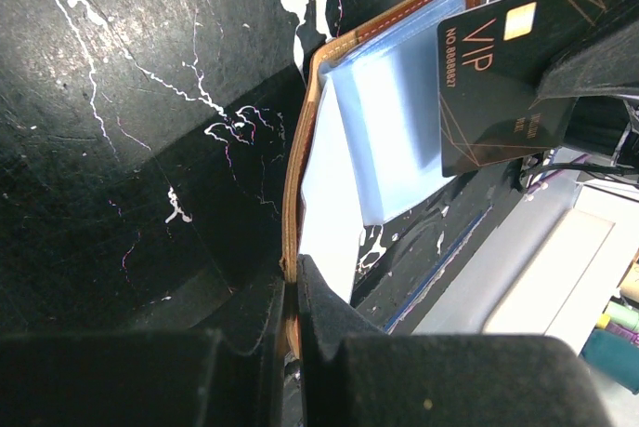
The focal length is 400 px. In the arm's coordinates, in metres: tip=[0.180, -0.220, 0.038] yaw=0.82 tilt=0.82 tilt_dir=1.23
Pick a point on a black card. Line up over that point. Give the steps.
Black card: pixel (502, 40)
Where the gripper would land: (248, 232)
Gap right in the image: about 0.072 m
Gap up in the image: about 0.071 m
Image right, in the arm's axes = (cos(yaw), sin(yaw)) = (cos(0.82), sin(0.82)) = (0.682, 0.731)
Image up, in the arm's axes = (-sin(yaw), cos(yaw)) = (-0.731, 0.682)
Move = gap right * image right + gap up * image up = 0.072 * (0.682, 0.731) + 0.071 * (-0.731, 0.682) = (-0.003, 0.101) m
Goal = tip + move = (0.180, -0.220) + (-0.003, 0.101) = (0.177, -0.119) m
Distance to move = sqrt((-0.003)^2 + 0.101^2) = 0.101 m
Lined up to begin with (within 0.02 m)? 0.101 >= 0.02, so no
